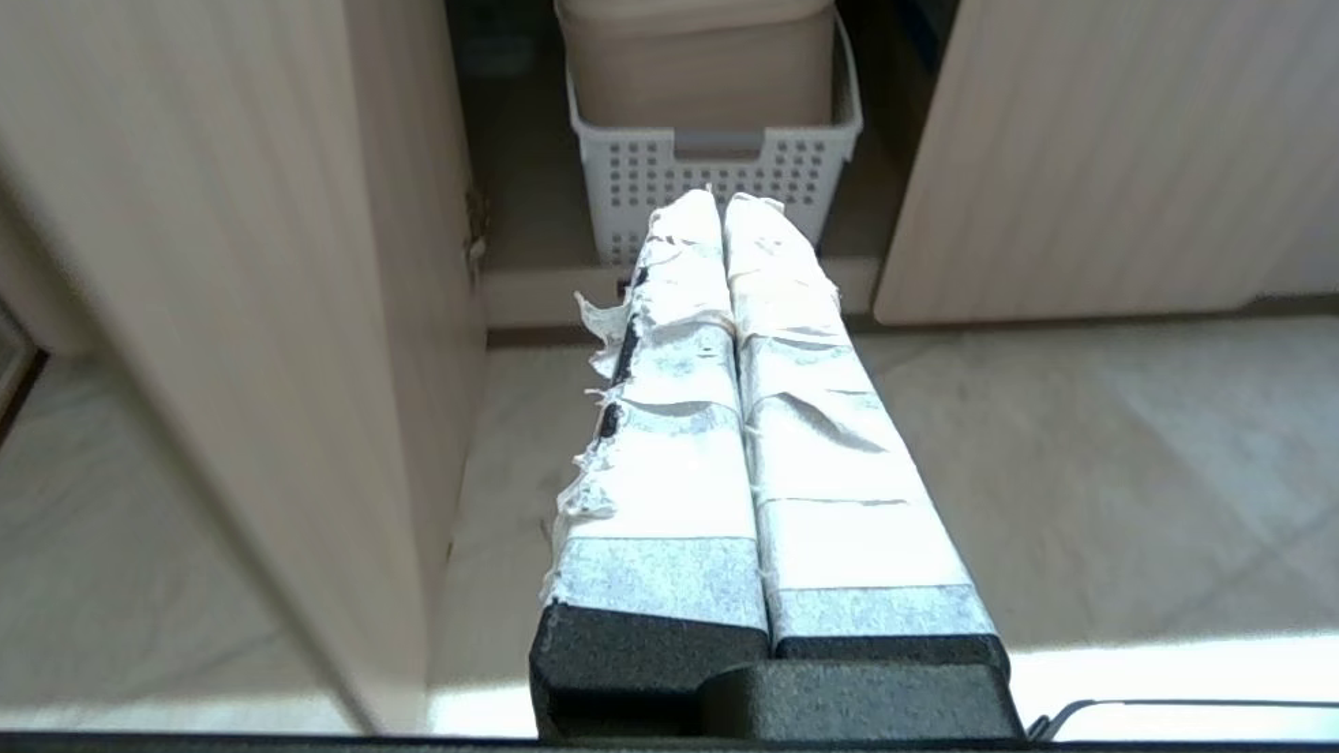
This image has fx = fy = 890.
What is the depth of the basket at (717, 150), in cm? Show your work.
Real span ≈ 24.8 cm
Opposite edges: (585, 174), (861, 126)
Span in the image = √((861 - 585)² + (174 - 126)²) = 280 px
Distance = focal length · real span / span in the image = 890 · 24.8 / 280 = 78.8 cm
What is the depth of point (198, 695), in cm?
70.4
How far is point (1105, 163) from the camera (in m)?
0.78
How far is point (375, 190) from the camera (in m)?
0.54
